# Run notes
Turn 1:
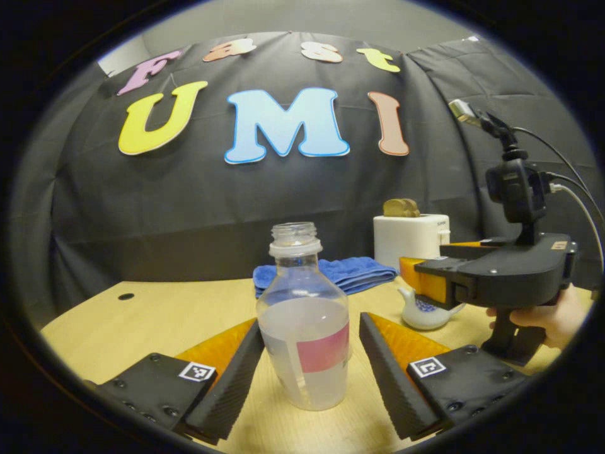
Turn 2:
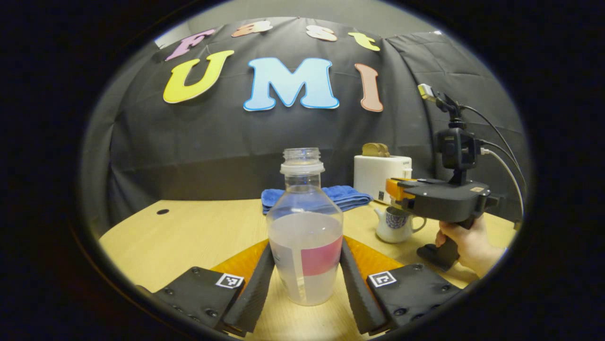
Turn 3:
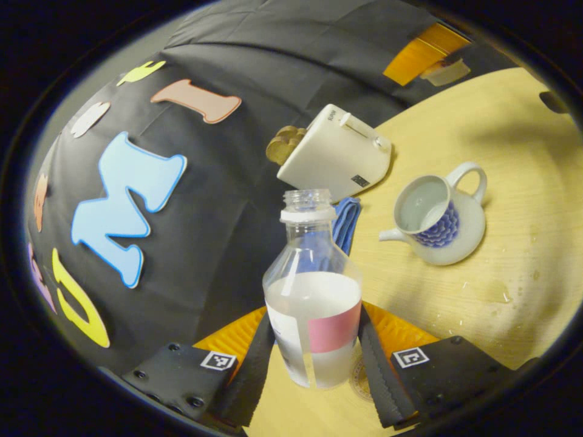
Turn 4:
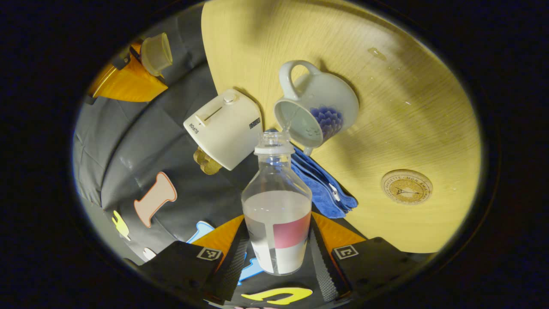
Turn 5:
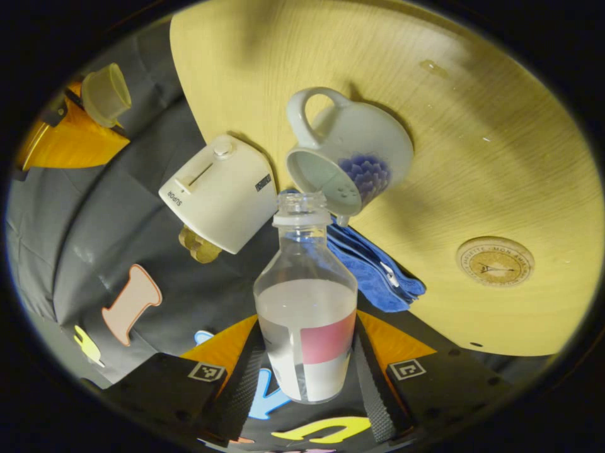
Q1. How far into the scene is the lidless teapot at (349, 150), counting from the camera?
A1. roughly 10.8 cm

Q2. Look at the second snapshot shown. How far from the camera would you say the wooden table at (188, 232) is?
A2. roughly 30.6 cm

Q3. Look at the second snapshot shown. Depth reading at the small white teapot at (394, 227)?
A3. roughly 24.3 cm

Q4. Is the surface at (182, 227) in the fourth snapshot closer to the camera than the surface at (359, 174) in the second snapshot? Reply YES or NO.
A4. YES

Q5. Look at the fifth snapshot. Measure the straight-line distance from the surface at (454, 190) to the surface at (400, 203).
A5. roughly 7.1 cm

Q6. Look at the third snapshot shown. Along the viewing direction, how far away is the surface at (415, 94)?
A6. roughly 39.3 cm

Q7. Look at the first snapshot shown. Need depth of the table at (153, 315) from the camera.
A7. roughly 33.4 cm

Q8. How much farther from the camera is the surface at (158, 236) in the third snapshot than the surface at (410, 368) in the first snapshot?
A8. 32.2 cm

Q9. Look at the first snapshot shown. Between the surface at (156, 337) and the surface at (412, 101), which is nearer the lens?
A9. the surface at (156, 337)

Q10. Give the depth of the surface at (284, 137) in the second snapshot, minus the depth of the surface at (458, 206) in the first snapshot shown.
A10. -9.9 cm

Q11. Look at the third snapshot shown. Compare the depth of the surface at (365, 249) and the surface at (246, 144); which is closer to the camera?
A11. the surface at (365, 249)

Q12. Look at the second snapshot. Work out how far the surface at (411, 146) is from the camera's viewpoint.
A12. roughly 64.6 cm

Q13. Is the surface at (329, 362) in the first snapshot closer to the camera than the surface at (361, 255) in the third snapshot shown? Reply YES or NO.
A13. YES

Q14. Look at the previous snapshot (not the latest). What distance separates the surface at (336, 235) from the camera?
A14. roughly 8.2 cm

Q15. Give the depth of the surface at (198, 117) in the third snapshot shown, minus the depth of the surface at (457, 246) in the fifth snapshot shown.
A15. 23.8 cm

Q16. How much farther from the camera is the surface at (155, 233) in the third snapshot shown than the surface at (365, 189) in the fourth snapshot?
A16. 13.3 cm

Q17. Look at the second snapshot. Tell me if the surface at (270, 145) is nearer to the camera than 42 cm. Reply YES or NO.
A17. NO

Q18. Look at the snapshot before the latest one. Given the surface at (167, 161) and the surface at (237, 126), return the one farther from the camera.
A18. the surface at (167, 161)

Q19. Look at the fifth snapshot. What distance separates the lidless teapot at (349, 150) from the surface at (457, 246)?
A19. roughly 19.1 cm

